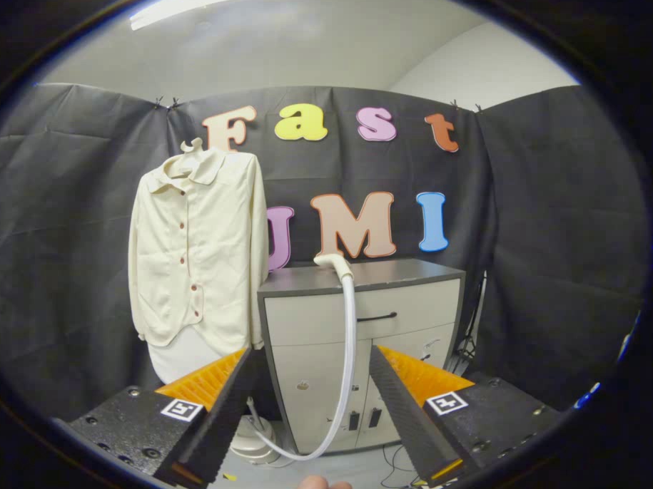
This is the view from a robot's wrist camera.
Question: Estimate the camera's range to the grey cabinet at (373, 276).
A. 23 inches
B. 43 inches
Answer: A

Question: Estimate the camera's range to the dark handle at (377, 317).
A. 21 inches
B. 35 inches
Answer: A

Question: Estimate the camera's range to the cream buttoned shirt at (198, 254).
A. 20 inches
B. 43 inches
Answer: A

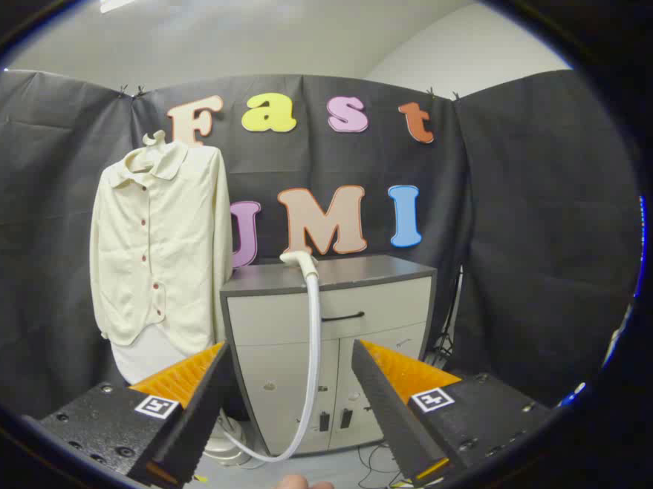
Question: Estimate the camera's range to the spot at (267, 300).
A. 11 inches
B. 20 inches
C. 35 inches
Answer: B

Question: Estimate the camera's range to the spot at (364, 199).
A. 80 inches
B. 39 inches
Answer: B

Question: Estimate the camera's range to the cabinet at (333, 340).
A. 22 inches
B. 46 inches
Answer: A

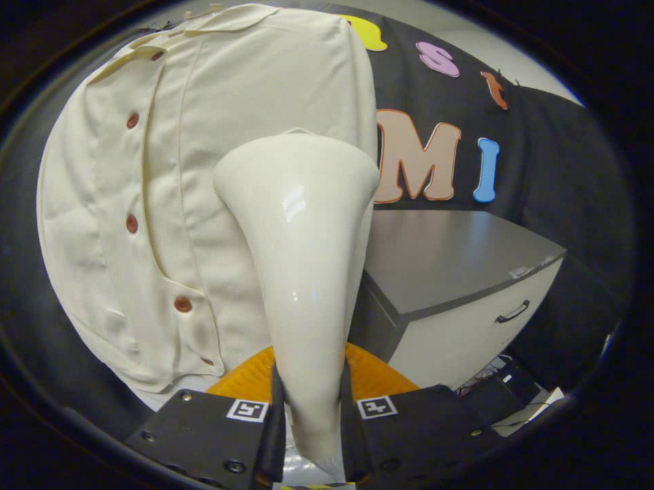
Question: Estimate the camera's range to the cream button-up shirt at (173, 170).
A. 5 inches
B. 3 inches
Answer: A

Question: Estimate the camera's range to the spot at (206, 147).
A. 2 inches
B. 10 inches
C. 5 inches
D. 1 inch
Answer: C

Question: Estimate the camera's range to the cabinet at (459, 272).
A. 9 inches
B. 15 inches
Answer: A

